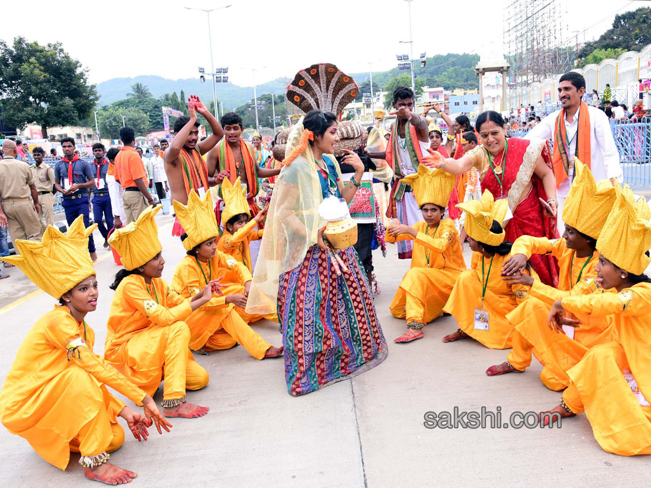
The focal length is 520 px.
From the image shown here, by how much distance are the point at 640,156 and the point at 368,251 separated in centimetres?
873

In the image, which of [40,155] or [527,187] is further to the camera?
[40,155]

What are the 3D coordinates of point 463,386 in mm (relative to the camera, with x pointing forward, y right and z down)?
(3355, 891, 919)

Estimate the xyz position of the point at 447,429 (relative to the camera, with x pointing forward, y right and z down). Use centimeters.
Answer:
(288, 68, 103)

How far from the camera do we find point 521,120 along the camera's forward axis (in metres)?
26.6

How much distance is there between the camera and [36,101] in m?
37.0

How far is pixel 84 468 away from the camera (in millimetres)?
2771

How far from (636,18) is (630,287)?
57.9m

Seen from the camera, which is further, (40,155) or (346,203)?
(40,155)

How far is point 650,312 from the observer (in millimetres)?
2576

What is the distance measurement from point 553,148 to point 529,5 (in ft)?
226

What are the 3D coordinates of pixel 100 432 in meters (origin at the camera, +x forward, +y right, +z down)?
(2.75, -1.19, 1.00)

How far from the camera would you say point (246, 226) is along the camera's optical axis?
4.77 m

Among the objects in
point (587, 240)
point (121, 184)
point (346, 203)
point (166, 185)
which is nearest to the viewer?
point (587, 240)

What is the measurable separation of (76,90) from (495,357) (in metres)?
41.2

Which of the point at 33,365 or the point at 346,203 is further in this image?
the point at 346,203

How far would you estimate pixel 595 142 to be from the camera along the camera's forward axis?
4.80 meters

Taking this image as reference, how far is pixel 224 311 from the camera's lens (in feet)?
13.6

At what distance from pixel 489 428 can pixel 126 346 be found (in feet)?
7.56

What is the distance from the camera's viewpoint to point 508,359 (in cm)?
346

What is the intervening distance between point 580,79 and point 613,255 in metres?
2.69

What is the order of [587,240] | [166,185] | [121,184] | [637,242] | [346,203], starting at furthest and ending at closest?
[166,185] → [121,184] → [346,203] → [587,240] → [637,242]

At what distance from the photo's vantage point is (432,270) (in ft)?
14.8
